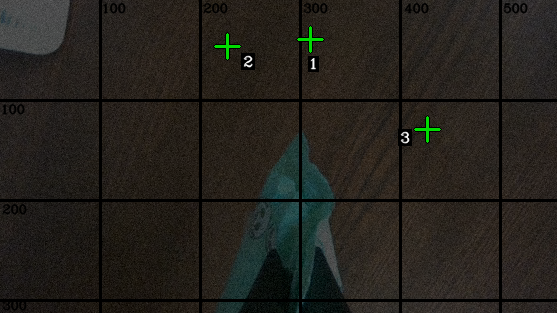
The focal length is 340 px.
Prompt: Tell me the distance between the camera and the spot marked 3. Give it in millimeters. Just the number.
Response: 216

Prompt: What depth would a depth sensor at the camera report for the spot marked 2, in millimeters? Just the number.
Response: 245

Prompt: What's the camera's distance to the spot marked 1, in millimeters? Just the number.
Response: 229

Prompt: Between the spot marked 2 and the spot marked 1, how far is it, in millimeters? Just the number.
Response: 60

